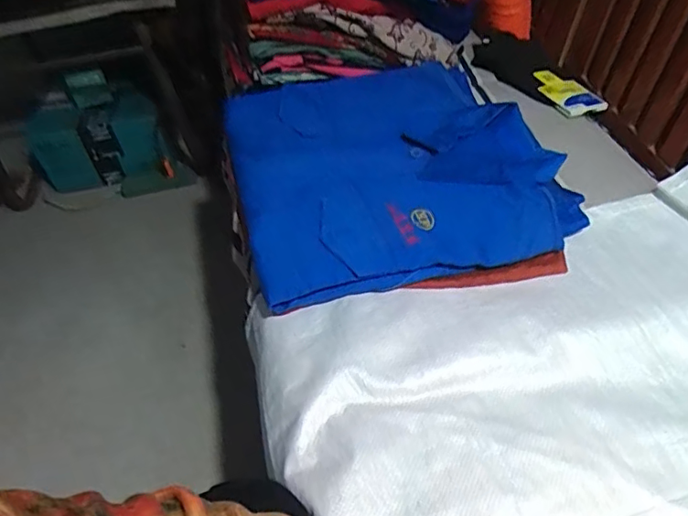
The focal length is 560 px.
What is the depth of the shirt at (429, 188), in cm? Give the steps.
Opposite edges: (243, 222), (563, 154)
Physical size ≈ 38.2 cm
Size in the image = √((563 - 243)² + (222 - 154)²) = 327 px
Distance from the camera = focal length · physical size / size in the image = 560 · 38.2 / 327 = 65.4 cm
